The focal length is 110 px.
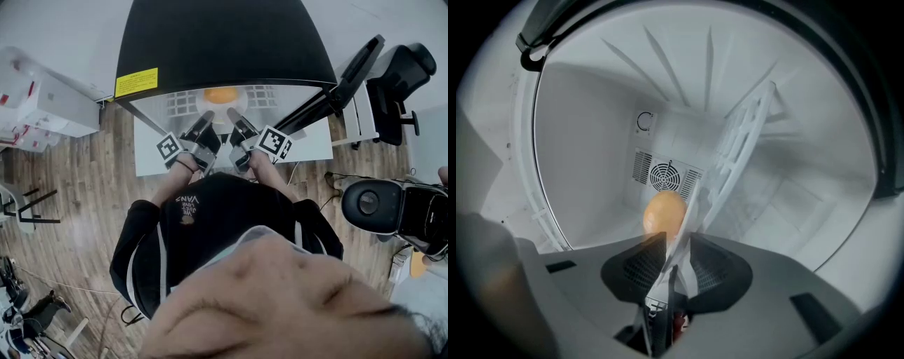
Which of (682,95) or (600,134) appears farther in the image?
(600,134)

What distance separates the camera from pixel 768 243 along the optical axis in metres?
0.15

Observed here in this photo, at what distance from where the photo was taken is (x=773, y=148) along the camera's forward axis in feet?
0.59

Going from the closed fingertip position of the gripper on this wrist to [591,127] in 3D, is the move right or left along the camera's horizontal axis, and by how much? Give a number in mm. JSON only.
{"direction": "left", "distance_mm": 146}

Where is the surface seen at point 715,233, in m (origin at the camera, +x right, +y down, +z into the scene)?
(0.117, 0.164, 0.299)

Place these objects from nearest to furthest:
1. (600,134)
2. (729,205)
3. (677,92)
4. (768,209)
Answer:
(677,92) → (600,134) → (768,209) → (729,205)

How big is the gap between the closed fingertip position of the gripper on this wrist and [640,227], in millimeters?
247

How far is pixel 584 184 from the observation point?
0.597ft

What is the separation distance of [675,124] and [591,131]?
170 mm

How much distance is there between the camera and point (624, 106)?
190 mm

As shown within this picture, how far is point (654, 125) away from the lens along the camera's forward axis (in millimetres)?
231

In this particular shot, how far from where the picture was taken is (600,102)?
0.443ft

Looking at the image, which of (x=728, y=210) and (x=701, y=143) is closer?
(x=701, y=143)

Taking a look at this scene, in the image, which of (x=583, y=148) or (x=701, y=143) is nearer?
(x=583, y=148)

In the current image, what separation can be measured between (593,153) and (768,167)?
1.260 feet

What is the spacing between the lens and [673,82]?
0.10m

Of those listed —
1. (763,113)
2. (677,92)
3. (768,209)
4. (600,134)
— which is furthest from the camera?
(768,209)

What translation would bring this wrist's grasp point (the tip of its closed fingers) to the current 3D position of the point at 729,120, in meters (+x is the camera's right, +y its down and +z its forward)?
(0.093, -0.152, 0.046)

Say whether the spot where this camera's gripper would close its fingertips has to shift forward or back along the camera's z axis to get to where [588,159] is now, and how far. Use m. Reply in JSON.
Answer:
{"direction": "forward", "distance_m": 0.064}

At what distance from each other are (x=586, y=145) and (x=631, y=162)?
0.13 m

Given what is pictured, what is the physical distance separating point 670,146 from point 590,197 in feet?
0.74

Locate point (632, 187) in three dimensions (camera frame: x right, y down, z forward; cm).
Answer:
(-13.6, 2.0, 30.8)

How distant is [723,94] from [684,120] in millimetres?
130

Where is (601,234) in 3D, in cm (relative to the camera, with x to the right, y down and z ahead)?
(-21.0, 14.9, 23.6)

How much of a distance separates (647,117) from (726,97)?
18.8 centimetres

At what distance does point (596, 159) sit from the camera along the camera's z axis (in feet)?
0.63

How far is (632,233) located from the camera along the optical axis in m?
0.28
